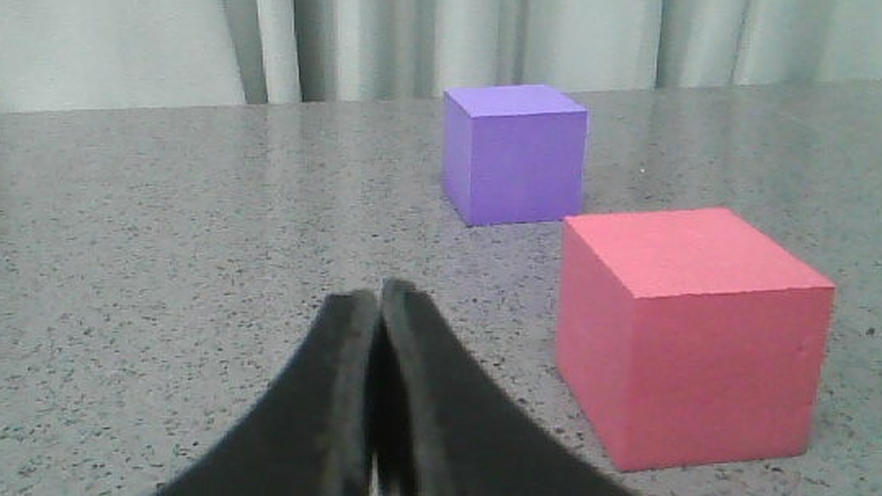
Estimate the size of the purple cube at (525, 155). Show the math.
True size ≈ 7.7 cm
Opposite edges: (443, 155), (583, 155)
Size in pixels = 583 − 443 = 140 px
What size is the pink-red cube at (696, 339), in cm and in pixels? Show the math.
True size ≈ 8.4 cm
Opposite edges: (557, 339), (825, 339)
Size in pixels = 825 − 557 = 268 px
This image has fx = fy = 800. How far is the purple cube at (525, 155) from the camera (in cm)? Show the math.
Distance = focal length × true size ÷ size in pixels = 800 × 7.7 ÷ 140 = 44.0 cm
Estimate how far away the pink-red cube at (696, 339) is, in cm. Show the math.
Distance = focal length × true size ÷ size in pixels = 800 × 8.4 ÷ 268 = 25.1 cm
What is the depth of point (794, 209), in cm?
43.3
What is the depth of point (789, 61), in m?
0.716
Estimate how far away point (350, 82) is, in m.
0.667
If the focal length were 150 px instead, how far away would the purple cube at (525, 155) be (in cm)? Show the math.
Distance = focal length × true size ÷ size in pixels = 150 × 7.7 ÷ 140 = 8.2 cm
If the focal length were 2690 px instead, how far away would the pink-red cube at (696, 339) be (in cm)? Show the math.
Distance = focal length × true size ÷ size in pixels = 2690 × 8.4 ÷ 268 = 84.3 cm
